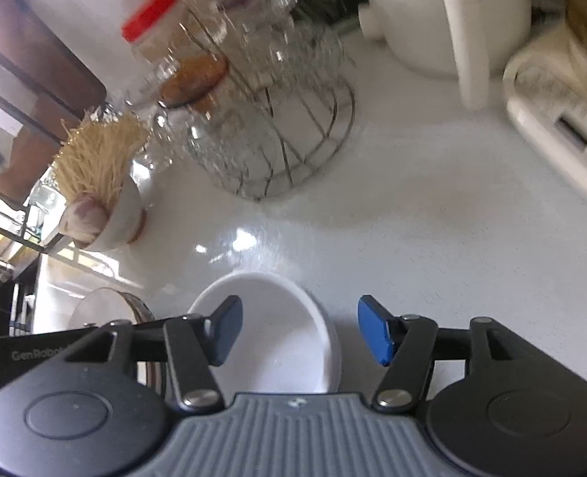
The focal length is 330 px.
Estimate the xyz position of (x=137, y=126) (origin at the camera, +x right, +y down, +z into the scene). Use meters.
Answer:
(-0.182, -0.128, 0.336)

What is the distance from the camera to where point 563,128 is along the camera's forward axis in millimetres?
162

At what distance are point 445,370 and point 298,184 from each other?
0.647ft

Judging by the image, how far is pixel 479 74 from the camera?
0.607ft

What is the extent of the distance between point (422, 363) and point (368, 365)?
155 millimetres

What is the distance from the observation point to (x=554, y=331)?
0.16 metres

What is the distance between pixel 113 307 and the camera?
11.02 inches

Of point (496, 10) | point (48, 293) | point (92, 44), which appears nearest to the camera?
point (496, 10)

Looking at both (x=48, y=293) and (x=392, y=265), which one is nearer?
(x=392, y=265)

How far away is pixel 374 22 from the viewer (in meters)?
0.28

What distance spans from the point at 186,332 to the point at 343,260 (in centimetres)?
17.8

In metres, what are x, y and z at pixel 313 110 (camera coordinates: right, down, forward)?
(0.020, -0.129, 0.316)

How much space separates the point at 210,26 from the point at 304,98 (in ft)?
0.41

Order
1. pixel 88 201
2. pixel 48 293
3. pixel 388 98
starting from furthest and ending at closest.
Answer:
1. pixel 48 293
2. pixel 88 201
3. pixel 388 98

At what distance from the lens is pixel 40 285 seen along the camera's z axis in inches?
20.34

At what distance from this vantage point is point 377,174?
0.861 ft

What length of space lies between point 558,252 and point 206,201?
331mm

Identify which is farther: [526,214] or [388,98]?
[388,98]

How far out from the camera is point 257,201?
1.025 ft

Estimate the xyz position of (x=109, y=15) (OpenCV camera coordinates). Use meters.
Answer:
(-0.273, -0.321, 0.341)

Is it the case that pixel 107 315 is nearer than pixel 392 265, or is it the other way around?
pixel 392 265

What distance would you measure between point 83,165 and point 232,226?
207mm

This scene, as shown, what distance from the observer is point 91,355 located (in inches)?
2.90
